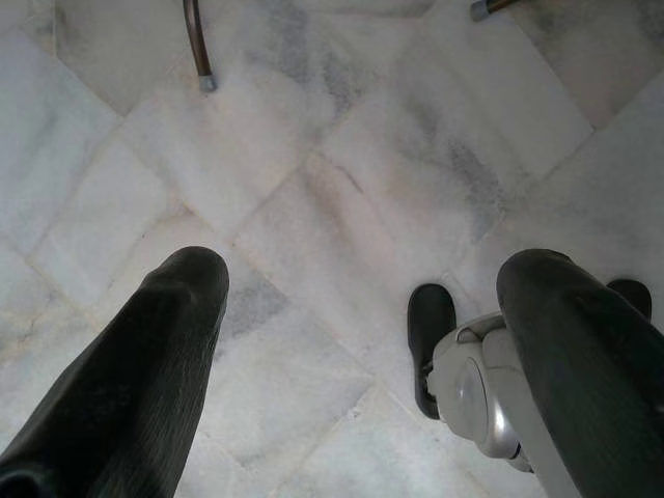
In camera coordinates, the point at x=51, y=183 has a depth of 68 centimeters.
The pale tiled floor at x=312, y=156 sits 64 centimeters from the camera.
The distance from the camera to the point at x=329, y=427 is 63 centimeters.
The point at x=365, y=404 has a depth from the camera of 63 centimeters.
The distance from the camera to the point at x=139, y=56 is 67 centimeters.
